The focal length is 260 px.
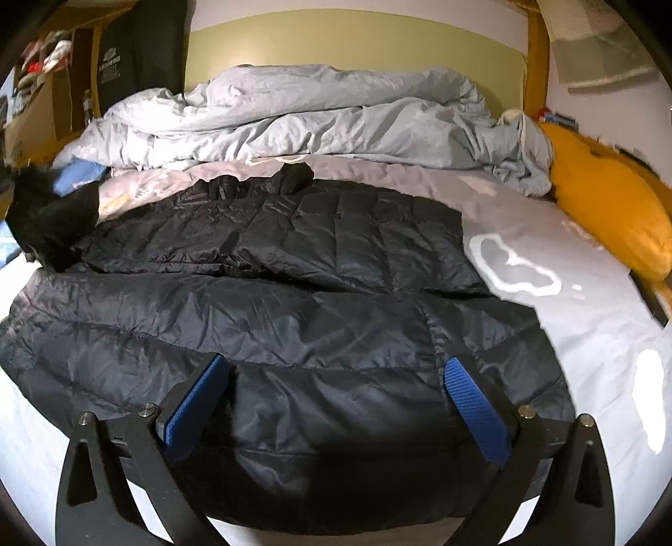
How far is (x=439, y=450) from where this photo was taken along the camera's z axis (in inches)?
3.49

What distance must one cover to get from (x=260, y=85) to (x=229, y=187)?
406mm

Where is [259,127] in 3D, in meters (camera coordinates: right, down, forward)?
(-0.190, -0.388, 0.552)

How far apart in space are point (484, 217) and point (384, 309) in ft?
1.075

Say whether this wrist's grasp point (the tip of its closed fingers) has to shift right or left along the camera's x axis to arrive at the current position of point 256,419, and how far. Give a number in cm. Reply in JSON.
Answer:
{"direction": "left", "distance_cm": 3.6}

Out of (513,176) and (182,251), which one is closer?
(182,251)

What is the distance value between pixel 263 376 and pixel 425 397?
78mm

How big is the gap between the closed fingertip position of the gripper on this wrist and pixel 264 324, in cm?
4.2

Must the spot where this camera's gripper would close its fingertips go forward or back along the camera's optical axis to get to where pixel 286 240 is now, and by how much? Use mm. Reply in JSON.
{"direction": "forward", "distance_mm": 104}

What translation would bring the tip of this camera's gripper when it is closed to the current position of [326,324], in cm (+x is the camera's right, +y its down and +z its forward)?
(-0.6, -1.3, 0.9)

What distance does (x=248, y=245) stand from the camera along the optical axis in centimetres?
21.6

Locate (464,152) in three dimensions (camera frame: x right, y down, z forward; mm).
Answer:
(352, -348, 578)

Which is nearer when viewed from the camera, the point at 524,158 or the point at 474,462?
the point at 474,462

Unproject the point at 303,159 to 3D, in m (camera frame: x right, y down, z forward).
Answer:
(-0.073, -0.278, 0.549)

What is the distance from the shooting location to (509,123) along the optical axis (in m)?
0.564

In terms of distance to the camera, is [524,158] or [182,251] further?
[524,158]

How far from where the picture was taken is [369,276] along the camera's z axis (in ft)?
0.693

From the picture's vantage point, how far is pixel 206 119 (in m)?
0.514

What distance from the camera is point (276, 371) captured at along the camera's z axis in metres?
0.118

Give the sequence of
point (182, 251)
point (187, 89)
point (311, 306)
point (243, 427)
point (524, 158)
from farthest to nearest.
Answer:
point (187, 89) → point (524, 158) → point (182, 251) → point (311, 306) → point (243, 427)

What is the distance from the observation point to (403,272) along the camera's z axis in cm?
21.4

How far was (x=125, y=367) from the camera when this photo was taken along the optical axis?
10.0 cm

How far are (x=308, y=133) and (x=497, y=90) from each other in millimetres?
906

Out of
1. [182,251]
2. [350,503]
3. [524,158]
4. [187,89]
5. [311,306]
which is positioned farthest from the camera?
[187,89]

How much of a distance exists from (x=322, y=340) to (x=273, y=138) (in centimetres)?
58.8

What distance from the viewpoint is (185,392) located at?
0.252 ft
